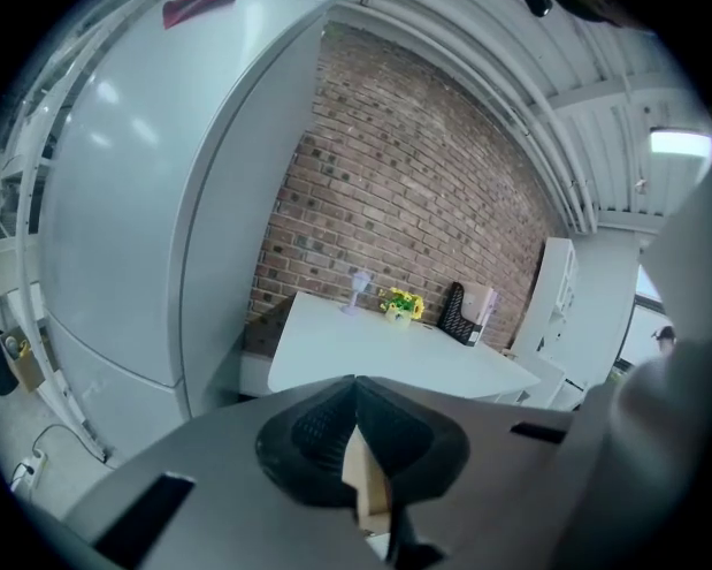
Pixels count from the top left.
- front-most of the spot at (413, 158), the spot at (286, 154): the spot at (286, 154)
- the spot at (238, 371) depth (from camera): 766 mm
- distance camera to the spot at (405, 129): 799 mm
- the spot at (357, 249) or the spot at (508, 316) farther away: the spot at (508, 316)
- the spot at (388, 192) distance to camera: 854 mm
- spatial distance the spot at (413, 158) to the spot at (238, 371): 1527 mm
